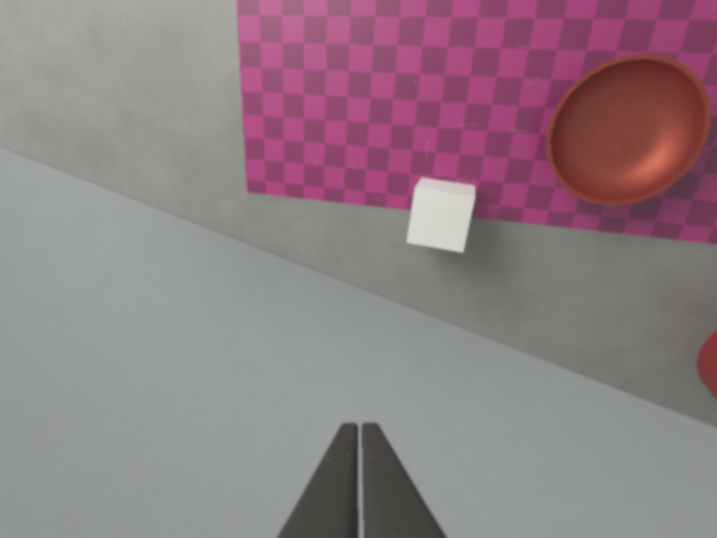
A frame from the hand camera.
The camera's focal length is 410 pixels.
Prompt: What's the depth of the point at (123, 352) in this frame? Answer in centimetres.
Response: approximately 179 cm

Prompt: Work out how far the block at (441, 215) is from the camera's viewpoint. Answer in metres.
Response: approximately 0.30 m

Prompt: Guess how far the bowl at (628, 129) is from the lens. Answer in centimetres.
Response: approximately 29 cm

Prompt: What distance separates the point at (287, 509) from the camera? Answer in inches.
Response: approximately 75 in

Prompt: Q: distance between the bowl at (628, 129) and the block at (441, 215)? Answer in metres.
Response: approximately 0.14 m

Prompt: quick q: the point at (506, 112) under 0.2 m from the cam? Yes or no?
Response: no

